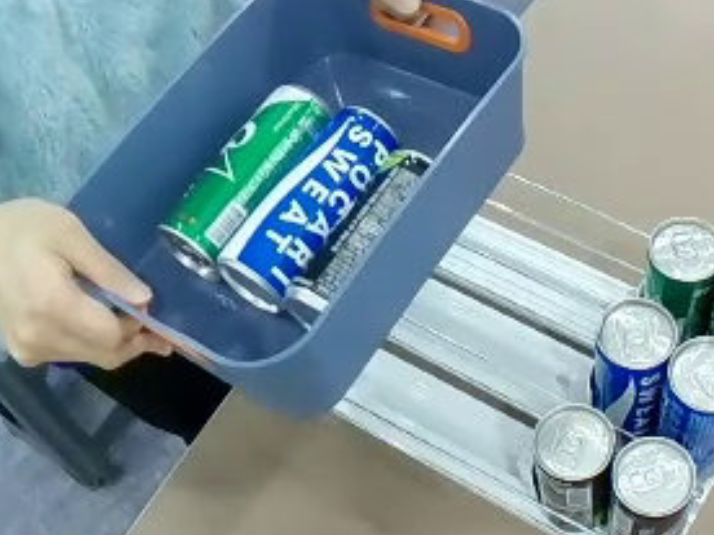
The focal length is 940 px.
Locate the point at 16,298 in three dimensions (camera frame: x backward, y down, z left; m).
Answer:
(-0.512, 0.014, 0.196)

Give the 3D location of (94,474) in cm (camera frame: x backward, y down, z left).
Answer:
(-171.5, 38.7, 51.1)

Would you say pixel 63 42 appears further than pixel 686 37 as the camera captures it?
No

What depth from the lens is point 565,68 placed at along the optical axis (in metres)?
0.885

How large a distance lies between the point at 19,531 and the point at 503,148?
1.511 meters

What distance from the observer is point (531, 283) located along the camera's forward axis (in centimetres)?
75.7

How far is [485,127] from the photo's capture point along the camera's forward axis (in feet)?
1.871

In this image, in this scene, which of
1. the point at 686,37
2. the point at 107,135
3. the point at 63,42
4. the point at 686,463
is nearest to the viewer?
the point at 686,463

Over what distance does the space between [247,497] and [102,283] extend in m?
0.255

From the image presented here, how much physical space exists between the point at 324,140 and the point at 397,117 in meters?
0.090

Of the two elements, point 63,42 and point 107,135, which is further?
point 107,135

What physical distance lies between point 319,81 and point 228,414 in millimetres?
278

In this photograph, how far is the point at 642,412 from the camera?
602mm

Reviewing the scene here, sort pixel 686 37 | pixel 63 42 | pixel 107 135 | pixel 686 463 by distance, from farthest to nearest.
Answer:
pixel 686 37 → pixel 107 135 → pixel 63 42 → pixel 686 463

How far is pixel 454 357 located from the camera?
736 millimetres

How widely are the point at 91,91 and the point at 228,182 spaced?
16.6 centimetres

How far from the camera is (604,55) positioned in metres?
0.884

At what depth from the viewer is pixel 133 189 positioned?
623 millimetres

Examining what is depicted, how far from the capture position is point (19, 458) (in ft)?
6.055

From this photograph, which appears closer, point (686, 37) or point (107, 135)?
point (107, 135)

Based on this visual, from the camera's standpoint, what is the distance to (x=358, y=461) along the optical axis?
709mm

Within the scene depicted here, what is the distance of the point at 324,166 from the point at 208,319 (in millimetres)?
127

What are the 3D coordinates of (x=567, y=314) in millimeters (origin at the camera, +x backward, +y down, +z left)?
(-734, 36, -169)
